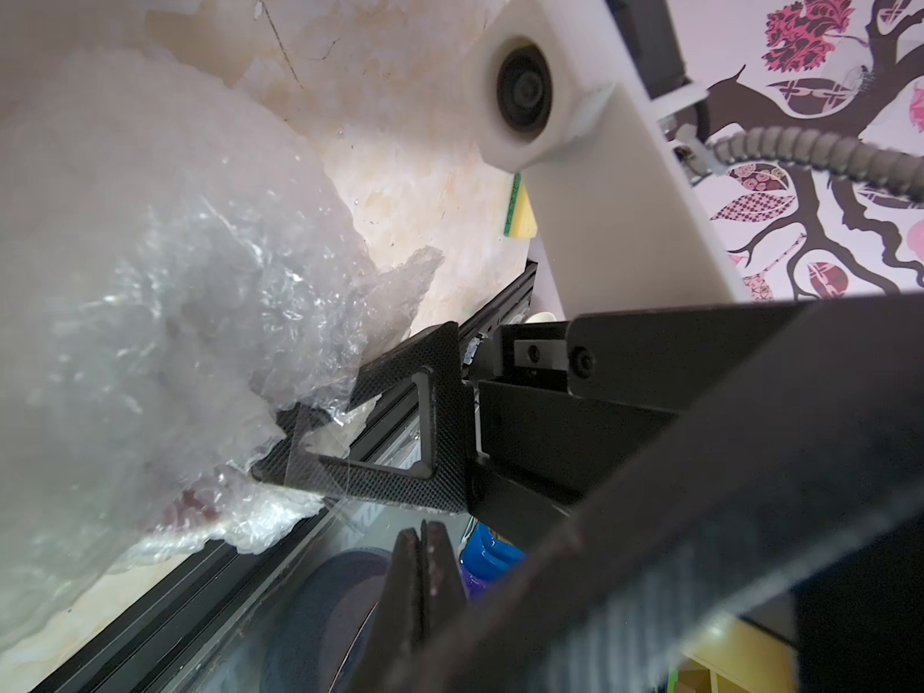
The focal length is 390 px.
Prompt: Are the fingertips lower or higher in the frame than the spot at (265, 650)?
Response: Higher.

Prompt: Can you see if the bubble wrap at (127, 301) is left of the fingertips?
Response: Yes.

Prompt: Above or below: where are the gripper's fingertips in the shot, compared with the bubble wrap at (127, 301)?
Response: Below.

